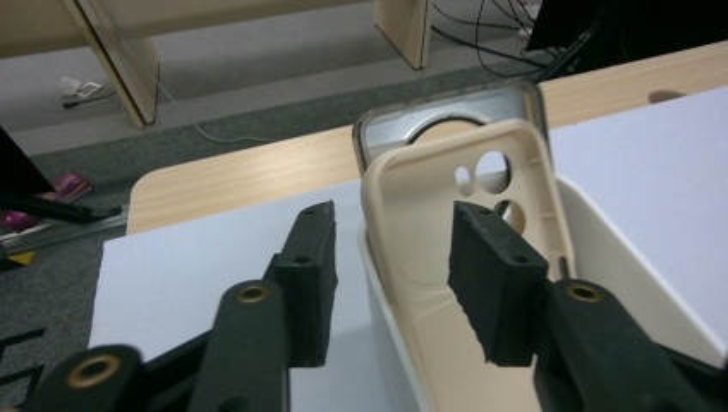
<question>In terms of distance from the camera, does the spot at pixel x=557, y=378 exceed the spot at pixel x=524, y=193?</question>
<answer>No.</answer>
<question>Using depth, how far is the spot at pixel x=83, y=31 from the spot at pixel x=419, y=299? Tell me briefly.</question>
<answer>Best guess: 61.3 inches.</answer>
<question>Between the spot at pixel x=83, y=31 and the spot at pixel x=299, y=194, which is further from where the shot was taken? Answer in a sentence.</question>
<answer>It would be the spot at pixel x=83, y=31.</answer>
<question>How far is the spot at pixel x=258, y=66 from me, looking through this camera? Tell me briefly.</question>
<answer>About 72.1 inches from the camera.</answer>
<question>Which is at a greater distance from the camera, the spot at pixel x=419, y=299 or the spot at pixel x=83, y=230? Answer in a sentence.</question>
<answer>I'd go with the spot at pixel x=83, y=230.</answer>
